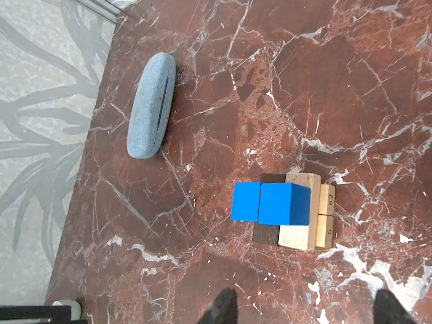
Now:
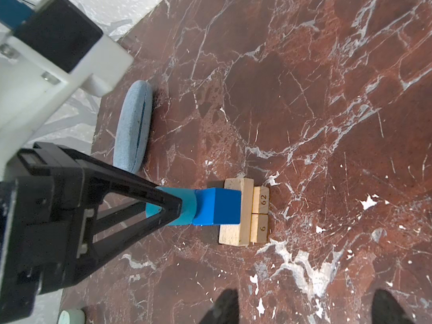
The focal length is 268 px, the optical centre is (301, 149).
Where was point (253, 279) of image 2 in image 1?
[313, 287]
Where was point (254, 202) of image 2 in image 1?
[321, 202]
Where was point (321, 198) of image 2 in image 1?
[406, 203]
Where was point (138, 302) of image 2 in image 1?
[153, 299]
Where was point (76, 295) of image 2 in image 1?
[68, 284]
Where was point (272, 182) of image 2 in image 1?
[339, 180]
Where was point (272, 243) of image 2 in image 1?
[339, 249]
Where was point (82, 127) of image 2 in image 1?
[79, 98]
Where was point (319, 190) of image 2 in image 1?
[405, 195]
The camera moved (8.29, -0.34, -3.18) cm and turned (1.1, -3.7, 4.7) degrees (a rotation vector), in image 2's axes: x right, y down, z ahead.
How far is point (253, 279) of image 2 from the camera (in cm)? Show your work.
Match in image 1: (313, 287)
Lens distortion: small, but non-square pixels can throw off triangulation
Depth by eye ≈ 26.5 cm
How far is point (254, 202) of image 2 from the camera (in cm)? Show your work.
Match in image 1: (321, 202)
Lens distortion: small
Corrected for the turn = (321, 202) rotated by (-1.1, 3.7, -4.7) degrees = (343, 205)
Parallax in x = 343 − 254 = 89 px
Pixels from centre = 343 − 301 = 42 px
Depth = (focal length × move right − pixels from centre × move ahead) ÷ parallax = (268 × 8.29 − 42 × (-3.18)) ÷ 89 = (2221.72 − (-133.56)) ÷ 89 = 2355.28 ÷ 89 = 26.5 cm
